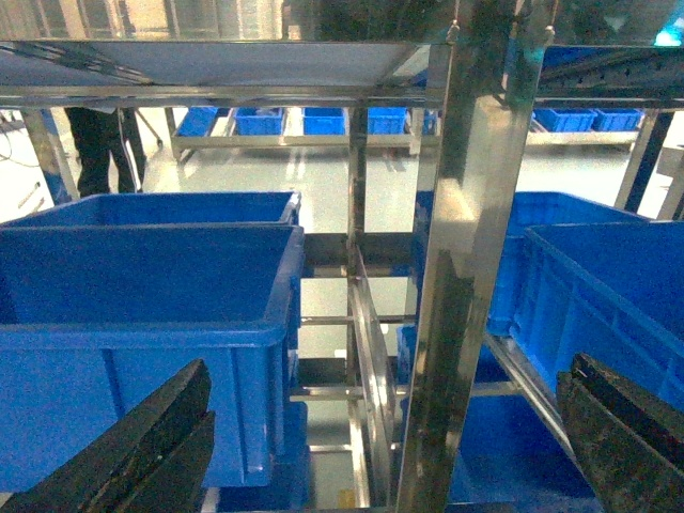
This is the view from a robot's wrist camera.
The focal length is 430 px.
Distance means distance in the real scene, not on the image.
| the spot at pixel (575, 207) to the spot at pixel (61, 377) dist | 98.5 cm. |
| the spot at pixel (575, 207) distance to camera | 96.5 cm. |
| distance from the spot at pixel (665, 466) to the spot at pixel (566, 261) | 44.7 cm. |
| more remote of the spot at pixel (665, 466) and the spot at pixel (67, 196) | The spot at pixel (67, 196). |
| the spot at pixel (452, 91) camera range | 16.4 cm. |
| the spot at pixel (50, 388)-the spot at pixel (566, 261) closer to camera | The spot at pixel (50, 388). |
